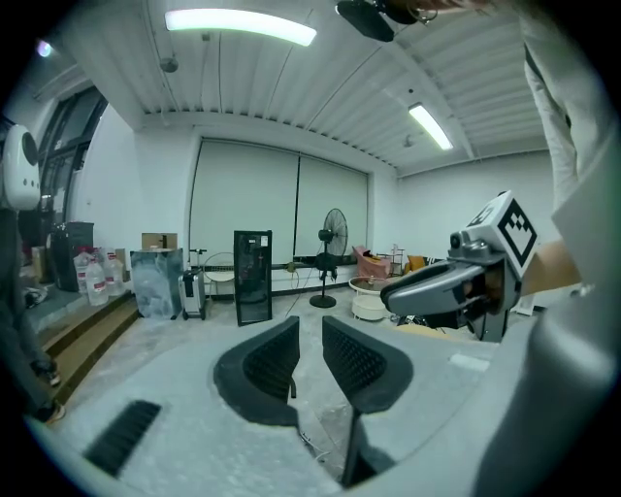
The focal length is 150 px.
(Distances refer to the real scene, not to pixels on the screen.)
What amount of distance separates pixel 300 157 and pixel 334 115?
3.259 ft

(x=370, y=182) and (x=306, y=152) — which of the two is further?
(x=370, y=182)

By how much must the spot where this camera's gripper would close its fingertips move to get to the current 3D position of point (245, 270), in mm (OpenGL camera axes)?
(-664, -212, -1329)

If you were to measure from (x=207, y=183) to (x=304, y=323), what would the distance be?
2518mm

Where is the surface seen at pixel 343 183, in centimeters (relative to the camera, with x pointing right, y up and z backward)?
(77.5, 136.0, -308.4)

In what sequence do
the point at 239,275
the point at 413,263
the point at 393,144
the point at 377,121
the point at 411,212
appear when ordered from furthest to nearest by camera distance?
1. the point at 411,212
2. the point at 413,263
3. the point at 393,144
4. the point at 377,121
5. the point at 239,275

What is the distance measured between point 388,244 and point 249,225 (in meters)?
3.296

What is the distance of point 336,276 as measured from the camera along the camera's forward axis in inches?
110.79

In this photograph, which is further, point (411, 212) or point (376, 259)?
point (411, 212)

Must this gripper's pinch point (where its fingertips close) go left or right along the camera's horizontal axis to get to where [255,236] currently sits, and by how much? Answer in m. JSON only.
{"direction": "left", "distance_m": 0.560}

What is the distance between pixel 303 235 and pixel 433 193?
126.58 inches

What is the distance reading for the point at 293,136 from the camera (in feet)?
7.316

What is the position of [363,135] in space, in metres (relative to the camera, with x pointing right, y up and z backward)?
(1.036, 2.096, -2.327)

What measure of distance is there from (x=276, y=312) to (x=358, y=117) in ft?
10.657

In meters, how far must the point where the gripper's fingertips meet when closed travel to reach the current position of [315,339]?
1.534

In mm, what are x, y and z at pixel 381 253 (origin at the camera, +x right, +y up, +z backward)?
(1807, -226, -3424)

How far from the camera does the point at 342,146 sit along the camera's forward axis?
2658mm

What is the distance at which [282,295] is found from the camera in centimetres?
243.0

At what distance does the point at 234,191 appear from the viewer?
2.184m

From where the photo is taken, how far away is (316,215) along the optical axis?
285.4 cm

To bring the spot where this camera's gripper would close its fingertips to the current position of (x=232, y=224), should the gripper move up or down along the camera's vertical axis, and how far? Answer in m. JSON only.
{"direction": "up", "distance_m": 0.381}

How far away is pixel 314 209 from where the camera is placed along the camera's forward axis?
111.27 inches

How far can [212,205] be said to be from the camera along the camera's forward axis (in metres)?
2.054

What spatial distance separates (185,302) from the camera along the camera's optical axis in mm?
1322

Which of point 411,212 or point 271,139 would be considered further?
point 411,212

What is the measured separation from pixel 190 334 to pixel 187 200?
1819 millimetres

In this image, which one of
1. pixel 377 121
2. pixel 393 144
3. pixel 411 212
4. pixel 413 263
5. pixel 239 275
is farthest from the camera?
pixel 411 212
